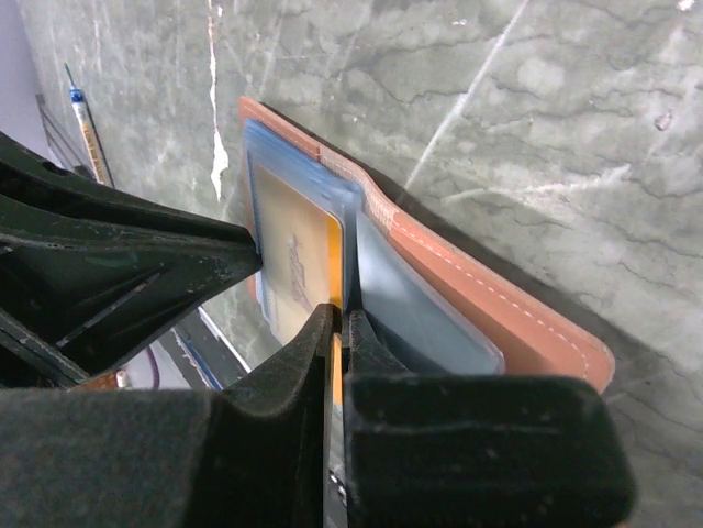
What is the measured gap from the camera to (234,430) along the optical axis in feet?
0.13

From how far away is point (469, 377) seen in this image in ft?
0.11

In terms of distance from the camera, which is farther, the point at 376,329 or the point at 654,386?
the point at 376,329

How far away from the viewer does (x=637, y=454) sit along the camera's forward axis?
9.8cm

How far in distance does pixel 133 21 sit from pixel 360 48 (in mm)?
200

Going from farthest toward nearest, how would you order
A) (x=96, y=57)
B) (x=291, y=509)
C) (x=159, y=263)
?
1. (x=96, y=57)
2. (x=159, y=263)
3. (x=291, y=509)

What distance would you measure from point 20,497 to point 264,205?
0.15 m

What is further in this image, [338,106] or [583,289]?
[338,106]

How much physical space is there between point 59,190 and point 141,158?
180 mm

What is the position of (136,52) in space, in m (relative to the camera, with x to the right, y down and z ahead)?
(-0.137, -0.128, 0.262)

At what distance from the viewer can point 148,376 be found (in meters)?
0.49

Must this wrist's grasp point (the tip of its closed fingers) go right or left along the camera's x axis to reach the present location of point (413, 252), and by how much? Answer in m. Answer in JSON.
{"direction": "right", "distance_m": 0.018}

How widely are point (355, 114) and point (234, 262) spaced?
0.274 ft

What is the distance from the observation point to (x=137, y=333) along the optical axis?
178 mm

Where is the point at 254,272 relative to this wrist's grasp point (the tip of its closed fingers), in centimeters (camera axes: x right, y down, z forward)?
(-4.4, -1.2, 4.2)

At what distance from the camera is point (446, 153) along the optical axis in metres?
0.11

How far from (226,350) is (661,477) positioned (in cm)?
25.8

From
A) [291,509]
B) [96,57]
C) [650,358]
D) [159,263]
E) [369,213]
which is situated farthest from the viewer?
[96,57]

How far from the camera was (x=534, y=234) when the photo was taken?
102 millimetres

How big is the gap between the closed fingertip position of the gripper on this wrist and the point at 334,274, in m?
0.01

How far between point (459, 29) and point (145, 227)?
13.9 cm

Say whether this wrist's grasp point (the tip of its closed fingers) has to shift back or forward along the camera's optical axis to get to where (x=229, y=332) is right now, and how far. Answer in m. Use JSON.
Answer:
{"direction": "forward", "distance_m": 0.136}

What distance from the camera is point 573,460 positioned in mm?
30

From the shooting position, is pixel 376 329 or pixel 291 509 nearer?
pixel 291 509

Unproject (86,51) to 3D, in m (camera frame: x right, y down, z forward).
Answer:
(-0.222, -0.170, 0.346)

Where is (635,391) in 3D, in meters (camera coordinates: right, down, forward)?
(0.061, 0.029, 0.094)

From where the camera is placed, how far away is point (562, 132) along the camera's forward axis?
90 mm
